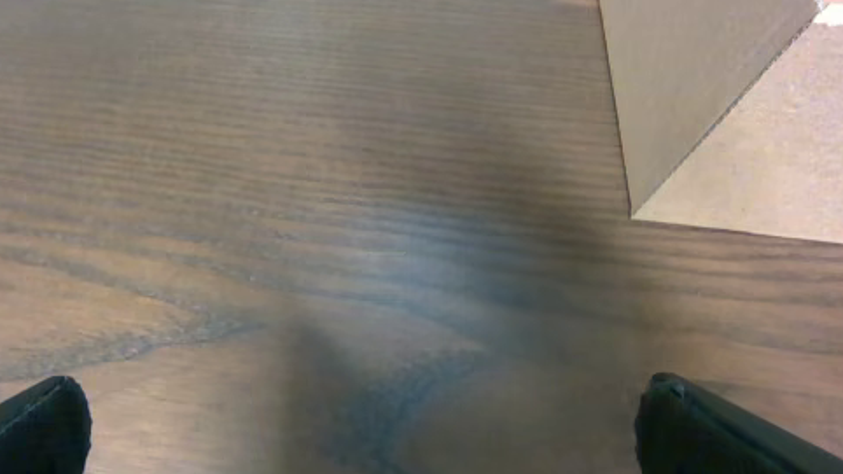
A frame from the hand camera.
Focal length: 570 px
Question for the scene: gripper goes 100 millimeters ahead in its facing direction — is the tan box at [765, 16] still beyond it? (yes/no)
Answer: No
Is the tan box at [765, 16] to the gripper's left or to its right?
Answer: Right
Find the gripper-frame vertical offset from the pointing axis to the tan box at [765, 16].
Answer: 57 millimeters up
